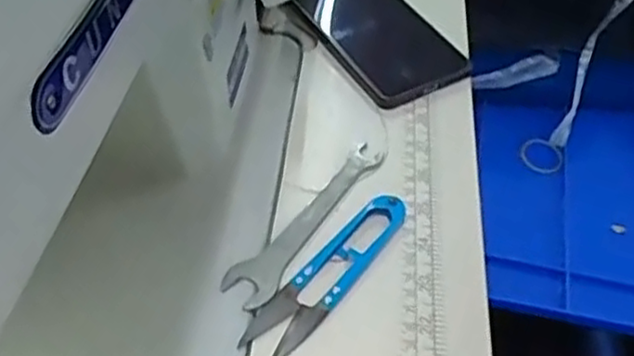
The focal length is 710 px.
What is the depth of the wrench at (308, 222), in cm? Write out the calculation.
Opposite edges: (220, 291), (368, 144)
True span parallel to the image plane ≈ 12.0 cm
Span in pixels = √((368 - 220)² + (291 - 144)²) = 209 px
Depth = focal length · true span / span in pixels = 710 · 12.0 / 209 = 40.8 cm
